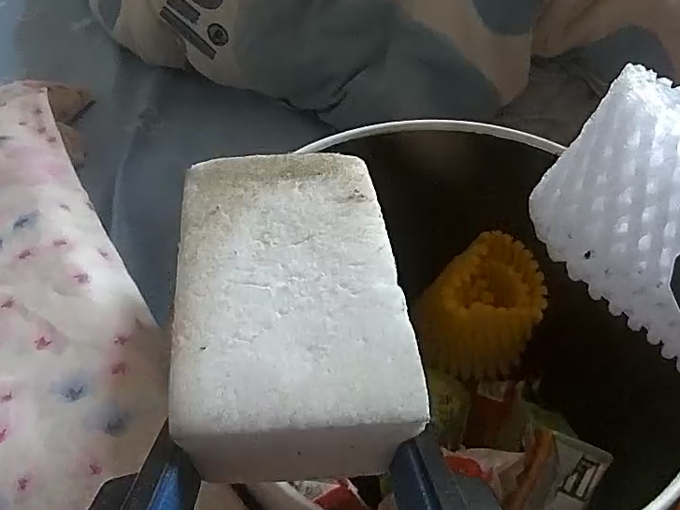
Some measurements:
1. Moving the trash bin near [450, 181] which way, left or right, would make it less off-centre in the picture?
Left
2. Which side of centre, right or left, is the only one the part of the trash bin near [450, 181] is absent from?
Left
